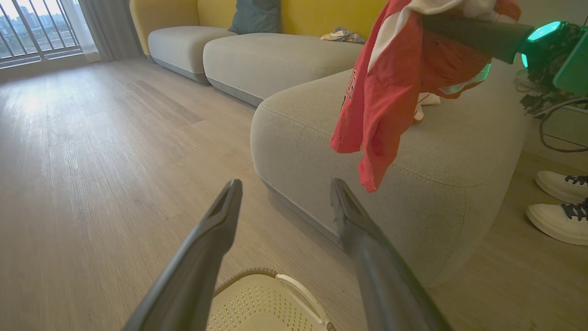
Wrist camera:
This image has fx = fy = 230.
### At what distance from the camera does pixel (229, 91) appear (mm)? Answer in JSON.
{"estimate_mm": 1474}

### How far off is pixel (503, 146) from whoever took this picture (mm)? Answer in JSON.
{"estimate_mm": 396}

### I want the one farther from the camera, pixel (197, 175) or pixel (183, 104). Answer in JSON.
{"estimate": "pixel (183, 104)"}

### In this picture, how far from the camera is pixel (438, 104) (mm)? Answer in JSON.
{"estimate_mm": 477}

